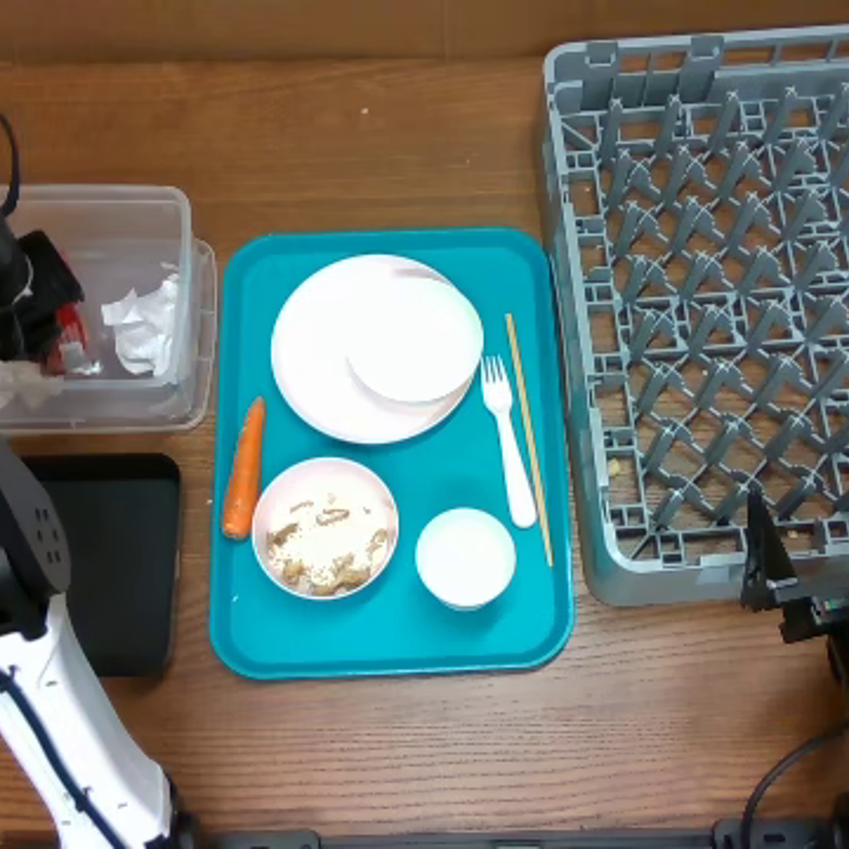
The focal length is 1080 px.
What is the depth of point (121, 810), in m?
0.643
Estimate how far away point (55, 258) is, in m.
0.793
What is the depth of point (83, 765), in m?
0.616
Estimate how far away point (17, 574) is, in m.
0.534
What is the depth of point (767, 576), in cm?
69.1
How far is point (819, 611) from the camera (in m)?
0.679
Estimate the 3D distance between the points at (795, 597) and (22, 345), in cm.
57.0
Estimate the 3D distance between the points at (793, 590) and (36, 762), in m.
0.464
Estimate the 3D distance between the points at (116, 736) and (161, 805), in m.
0.059
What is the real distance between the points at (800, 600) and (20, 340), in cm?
57.1
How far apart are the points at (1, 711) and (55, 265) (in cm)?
34.7
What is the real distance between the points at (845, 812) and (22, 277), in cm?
66.6
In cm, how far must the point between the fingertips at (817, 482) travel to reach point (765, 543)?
7.2
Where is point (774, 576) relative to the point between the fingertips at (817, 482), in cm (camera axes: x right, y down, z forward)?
-4.6, 5.7, -5.8
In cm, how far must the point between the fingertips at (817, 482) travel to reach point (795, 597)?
9.4
